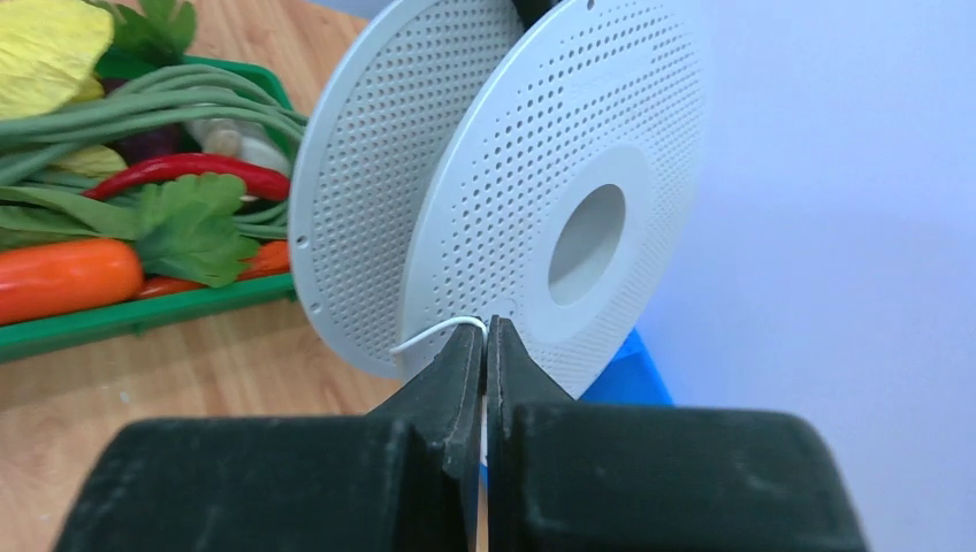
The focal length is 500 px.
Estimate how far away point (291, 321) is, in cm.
45.4
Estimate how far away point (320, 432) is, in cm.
3.4
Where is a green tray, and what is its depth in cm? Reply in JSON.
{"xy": [42, 336], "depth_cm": 28.2}
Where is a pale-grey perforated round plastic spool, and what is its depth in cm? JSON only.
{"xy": [557, 201], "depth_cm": 17.0}
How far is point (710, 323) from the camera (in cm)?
57.8
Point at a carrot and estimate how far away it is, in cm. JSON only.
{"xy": [73, 276], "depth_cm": 29.3}
